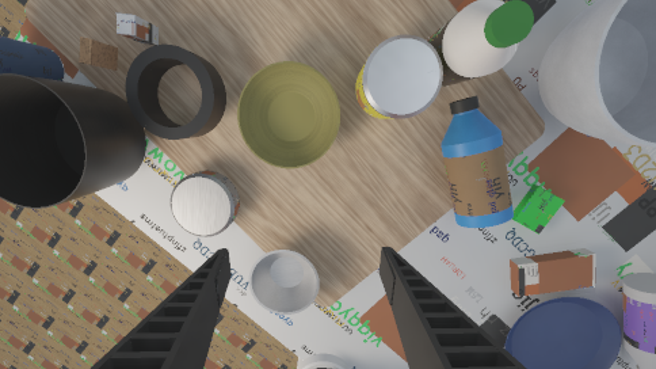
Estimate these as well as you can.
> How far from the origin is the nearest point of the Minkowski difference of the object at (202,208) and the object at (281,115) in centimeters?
5.7
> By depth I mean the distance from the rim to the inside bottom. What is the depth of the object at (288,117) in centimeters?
3.3
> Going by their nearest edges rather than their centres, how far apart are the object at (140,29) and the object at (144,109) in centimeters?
1.5
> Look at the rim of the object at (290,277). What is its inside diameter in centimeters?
8.7
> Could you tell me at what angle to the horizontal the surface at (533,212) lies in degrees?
0
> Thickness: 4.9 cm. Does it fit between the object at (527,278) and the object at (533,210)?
no
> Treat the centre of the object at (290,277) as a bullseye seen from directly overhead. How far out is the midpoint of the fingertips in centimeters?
14.3
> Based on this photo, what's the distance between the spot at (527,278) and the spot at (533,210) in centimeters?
9.1
